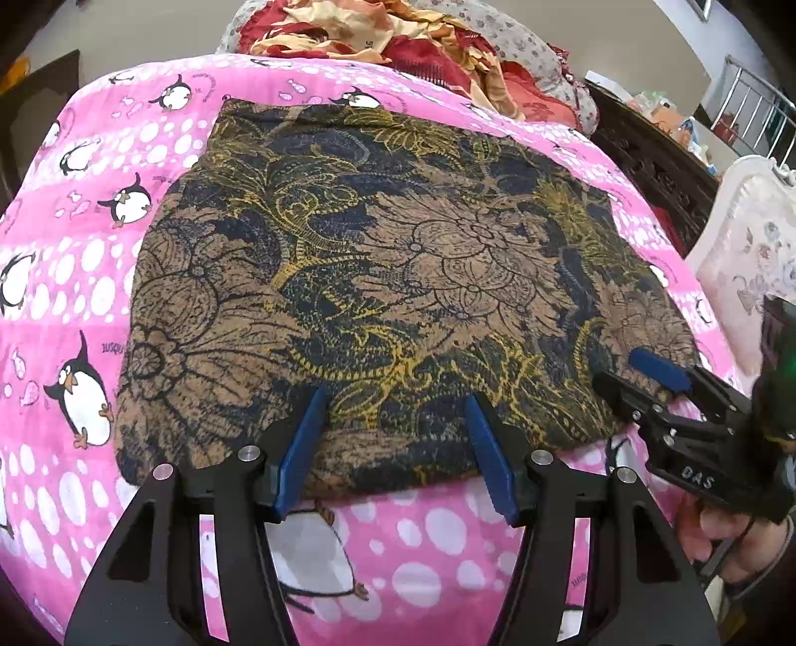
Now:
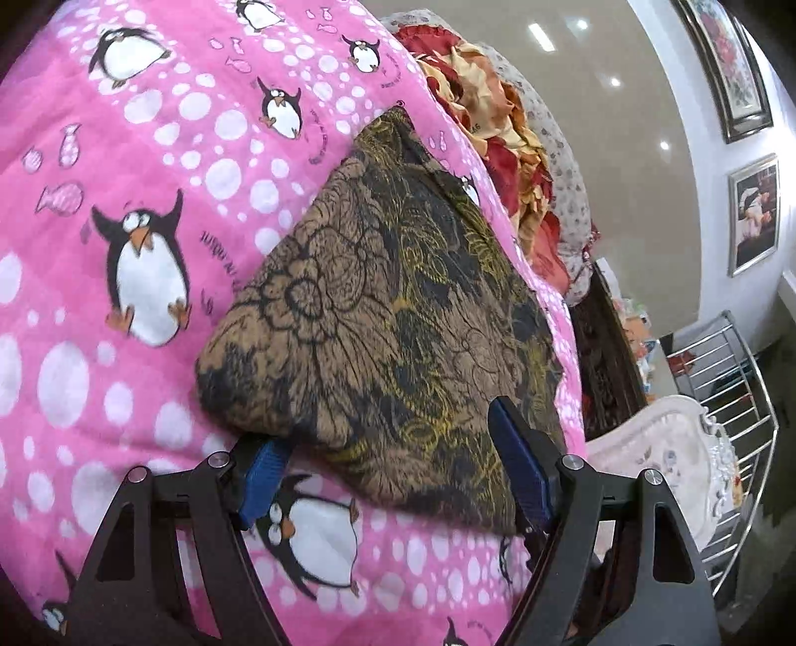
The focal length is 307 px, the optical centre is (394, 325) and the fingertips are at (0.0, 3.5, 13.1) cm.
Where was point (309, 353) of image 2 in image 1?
[161, 405]
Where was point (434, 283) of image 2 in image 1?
[341, 213]
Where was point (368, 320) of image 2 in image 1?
[240, 320]
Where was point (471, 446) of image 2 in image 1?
[465, 368]
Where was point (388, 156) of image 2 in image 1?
[239, 144]
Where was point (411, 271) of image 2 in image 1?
[301, 224]
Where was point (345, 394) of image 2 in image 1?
[218, 418]
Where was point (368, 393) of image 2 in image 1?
[264, 395]
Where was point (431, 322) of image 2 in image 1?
[348, 256]
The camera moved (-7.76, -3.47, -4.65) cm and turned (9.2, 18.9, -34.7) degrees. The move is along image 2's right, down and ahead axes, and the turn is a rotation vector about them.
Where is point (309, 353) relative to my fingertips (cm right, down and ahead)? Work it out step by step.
Match in image 1: (161, 405)
Lens distortion: too large to triangulate
Estimated depth ≈ 10.5 cm
Right of the camera = (x - centre x) * depth / focal length = (309 - 394) * 10.5 / 307 = -2.9 cm
Down from the camera = (y - centre y) * depth / focal length = (353 - 325) * 10.5 / 307 = 1.0 cm
From the fingertips = (right, down, depth) - fingertips = (-2.9, 1.0, 10.5) - (0.0, 3.5, 13.1) = (-2.9, -2.5, -2.6) cm
Would closing now pinch that exact spot? no
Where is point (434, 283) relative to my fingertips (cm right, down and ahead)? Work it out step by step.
Match in image 1: (341, 213)
Lens distortion: small
With the camera's turn undone = (341, 213) rotated by (-9.2, -18.9, 34.7) degrees = (303, 217)
Parallax in x = 303 - 434 = -131 px
Pixels from centre = 303 - 394 = -91 px
Depth = (focal length * move right - pixels from centre * move ahead) / parallax = (307 * (-7.76) - (-91) * (-4.65)) / (-131) = (-2382.32 - 423.15) / (-131) = -2805.47 / (-131) = 21.4 cm
Right of the camera = (x - centre x) * depth / focal length = (434 - 394) * 21.4 / 307 = 2.8 cm
Down from the camera = (y - centre y) * depth / focal length = (283 - 325) * 21.4 / 307 = -2.9 cm
From the fingertips = (right, down, depth) - fingertips = (2.8, -2.9, 21.4) - (0.0, 3.5, 13.1) = (2.8, -6.4, 8.3) cm
Would closing now pinch that exact spot? no
